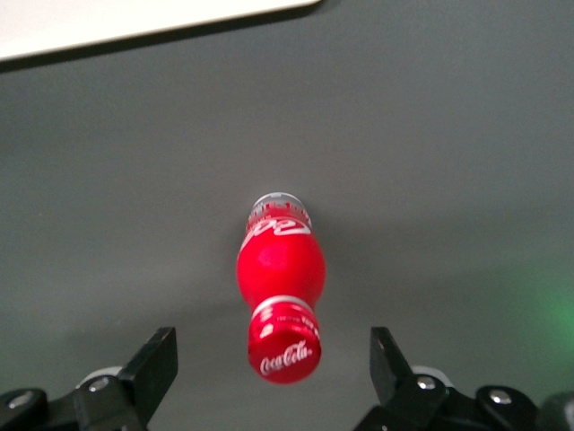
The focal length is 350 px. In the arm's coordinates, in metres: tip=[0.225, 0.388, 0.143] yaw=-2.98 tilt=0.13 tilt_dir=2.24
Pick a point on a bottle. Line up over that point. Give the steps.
Bottle: pixel (281, 284)
Where the gripper would land: (269, 334)
Offset right in the image ≈ 0.007 m
Offset up in the image ≈ 0.013 m
Image right, in the arm's axes = (cos(yaw), sin(yaw)) = (cos(-2.98), sin(-2.98)) = (-0.987, -0.161)
Image up, in the arm's axes = (-sin(yaw), cos(yaw)) = (0.161, -0.987)
Move = offset right × image right + offset up × image up = 0.007 × (-0.987, -0.161) + 0.013 × (0.161, -0.987) = (-0.005, -0.014) m
Target = tip + move = (0.225, 0.388) + (-0.005, -0.014) = (0.220, 0.374) m
Distance to move = √((-0.005)² + (-0.014)²) = 0.015 m
Lined up already (within 0.02 m)? 0.015 < 0.02, so yes
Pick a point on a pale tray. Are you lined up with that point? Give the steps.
Pale tray: pixel (134, 22)
Where the gripper would land: (269, 334)
Offset right in the image ≈ -0.094 m
Offset up in the image ≈ 0.170 m
Image right, in the arm's axes = (cos(yaw), sin(yaw)) = (cos(-2.98), sin(-2.98)) = (-0.987, -0.161)
Image up, in the arm's axes = (-sin(yaw), cos(yaw)) = (0.161, -0.987)
Move = offset right × image right + offset up × image up = -0.094 × (-0.987, -0.161) + 0.170 × (0.161, -0.987) = (0.120, -0.153) m
Target = tip + move = (0.225, 0.388) + (0.120, -0.153) = (0.345, 0.235) m
Distance to move = √(0.120² + (-0.153)²) = 0.194 m
Lined up (within 0.02 m)? 0.194 ≥ 0.02, so no
